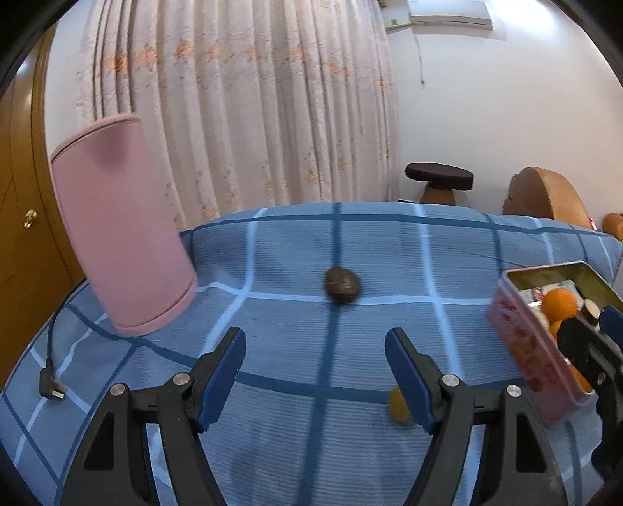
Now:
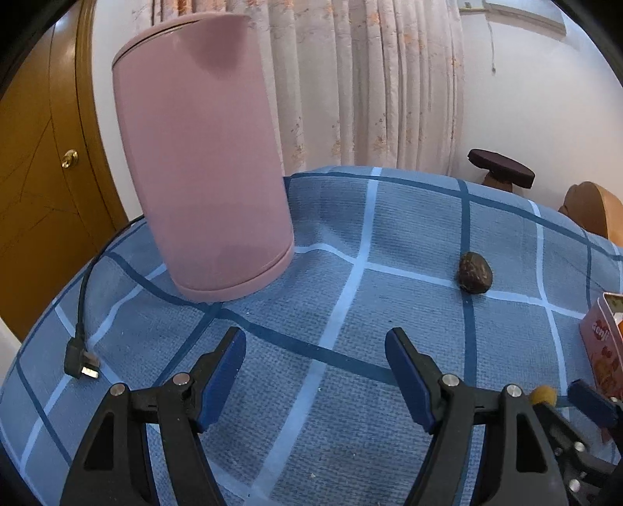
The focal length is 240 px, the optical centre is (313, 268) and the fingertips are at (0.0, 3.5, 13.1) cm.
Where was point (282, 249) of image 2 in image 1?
[182, 291]
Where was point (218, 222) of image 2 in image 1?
[129, 277]
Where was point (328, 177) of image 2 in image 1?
[220, 226]
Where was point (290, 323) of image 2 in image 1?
[182, 344]
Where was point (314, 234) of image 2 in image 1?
[212, 275]
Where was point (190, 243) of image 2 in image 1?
[114, 294]
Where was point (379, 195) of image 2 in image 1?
[257, 234]
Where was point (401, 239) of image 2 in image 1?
[277, 268]
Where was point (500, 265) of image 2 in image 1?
[377, 272]
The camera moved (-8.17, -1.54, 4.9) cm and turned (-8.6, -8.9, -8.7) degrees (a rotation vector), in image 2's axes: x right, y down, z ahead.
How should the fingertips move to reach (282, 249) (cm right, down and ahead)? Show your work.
Same point in image 1: (182, 291)
Lens distortion: too large to triangulate
Depth by eye ≈ 21.3 cm
Right of the camera = (x - centre x) × depth / focal length = (282 - 313) × 21.3 / 240 = -2.8 cm
Down from the camera = (y - centre y) × depth / focal length = (249 - 268) × 21.3 / 240 = -1.7 cm
From the fingertips = (right, down, depth) - fingertips = (-2.8, -1.7, 21.3) - (0.0, 3.5, 13.1) = (-2.8, -5.2, 8.2) cm
Between the fingers? no
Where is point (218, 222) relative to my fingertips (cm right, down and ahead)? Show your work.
Same point in image 1: (129, 277)
Lens distortion: too large to triangulate
Depth by eye ≈ 15.9 cm
Right of the camera ≈ -6.8 cm
Down from the camera ≈ -3.2 cm
From the fingertips = (right, down, depth) - fingertips = (-6.8, -3.2, 15.9) - (0.0, 3.5, 13.1) = (-6.8, -6.7, 2.8) cm
Between the fingers? no
